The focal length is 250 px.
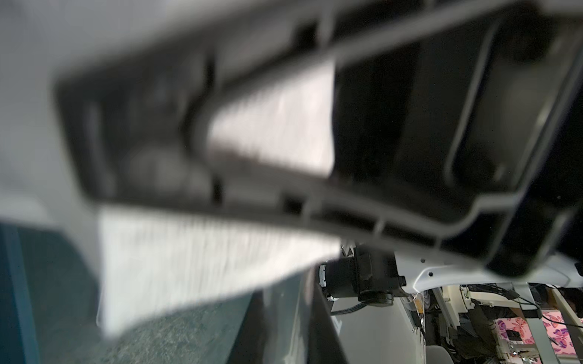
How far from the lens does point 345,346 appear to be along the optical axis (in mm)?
490

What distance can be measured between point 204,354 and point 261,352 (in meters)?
0.254

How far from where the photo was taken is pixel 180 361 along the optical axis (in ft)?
0.832

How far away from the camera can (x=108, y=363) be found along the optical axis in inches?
8.19

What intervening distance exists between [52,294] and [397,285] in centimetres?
40.1

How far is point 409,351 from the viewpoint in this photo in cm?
74.8

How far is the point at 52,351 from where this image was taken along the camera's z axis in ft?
0.601

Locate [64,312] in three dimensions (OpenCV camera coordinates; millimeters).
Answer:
(-174, 93, 193)

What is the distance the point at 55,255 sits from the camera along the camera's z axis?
7.68 inches

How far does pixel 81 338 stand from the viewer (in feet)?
0.649

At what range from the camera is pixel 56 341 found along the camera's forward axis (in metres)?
0.187

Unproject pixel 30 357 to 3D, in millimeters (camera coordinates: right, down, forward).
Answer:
(-135, 85, 132)

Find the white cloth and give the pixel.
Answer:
(198, 264)
